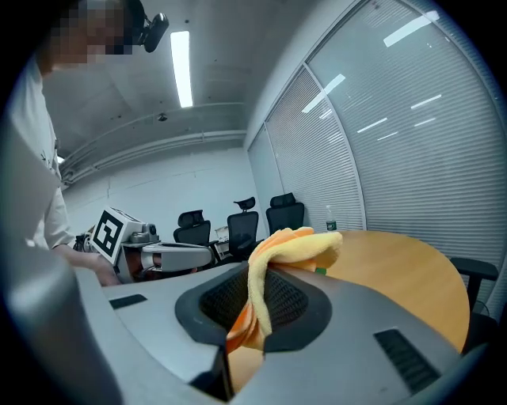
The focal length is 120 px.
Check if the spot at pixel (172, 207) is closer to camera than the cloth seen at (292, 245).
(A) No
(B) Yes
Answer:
A
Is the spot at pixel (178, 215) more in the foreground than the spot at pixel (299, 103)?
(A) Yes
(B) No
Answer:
B
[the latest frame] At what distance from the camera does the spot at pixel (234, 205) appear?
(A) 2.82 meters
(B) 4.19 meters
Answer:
A
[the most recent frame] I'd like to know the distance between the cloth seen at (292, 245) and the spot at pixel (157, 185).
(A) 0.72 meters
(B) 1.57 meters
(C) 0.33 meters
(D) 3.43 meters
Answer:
D
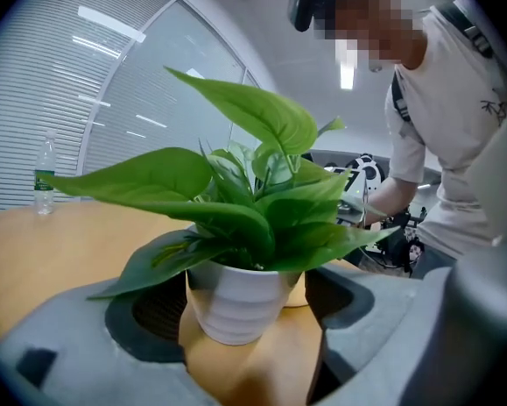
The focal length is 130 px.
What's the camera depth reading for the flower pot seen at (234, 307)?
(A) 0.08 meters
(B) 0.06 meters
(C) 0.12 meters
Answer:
A
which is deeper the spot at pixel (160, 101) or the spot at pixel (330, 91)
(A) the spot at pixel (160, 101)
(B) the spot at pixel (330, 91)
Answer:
B
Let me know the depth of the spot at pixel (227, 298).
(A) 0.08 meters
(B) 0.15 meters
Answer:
A
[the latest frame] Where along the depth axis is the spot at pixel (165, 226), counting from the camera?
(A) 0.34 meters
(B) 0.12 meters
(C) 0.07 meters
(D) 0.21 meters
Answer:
A
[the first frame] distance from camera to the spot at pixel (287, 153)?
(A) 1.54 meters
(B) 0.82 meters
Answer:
A
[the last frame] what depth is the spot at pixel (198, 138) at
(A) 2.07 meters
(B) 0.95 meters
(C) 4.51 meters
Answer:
B
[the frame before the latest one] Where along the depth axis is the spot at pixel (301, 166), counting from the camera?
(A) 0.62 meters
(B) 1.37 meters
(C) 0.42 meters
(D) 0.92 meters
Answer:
B
